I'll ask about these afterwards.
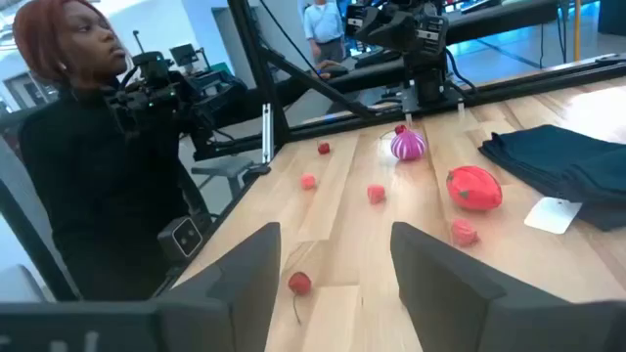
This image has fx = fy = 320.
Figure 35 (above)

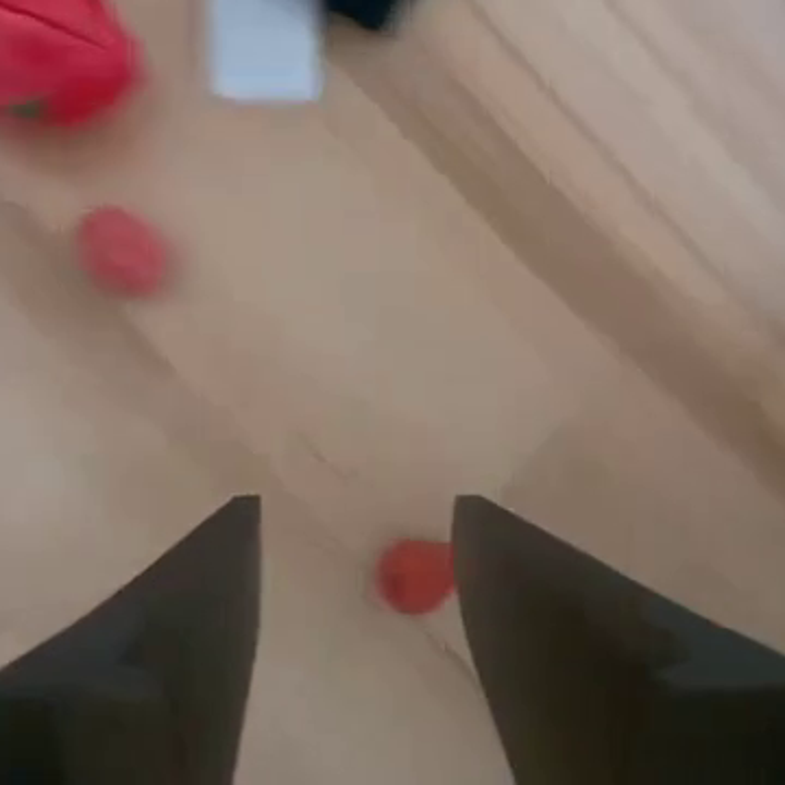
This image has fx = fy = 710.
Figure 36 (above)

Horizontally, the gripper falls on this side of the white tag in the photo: right
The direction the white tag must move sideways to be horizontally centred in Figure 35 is left.
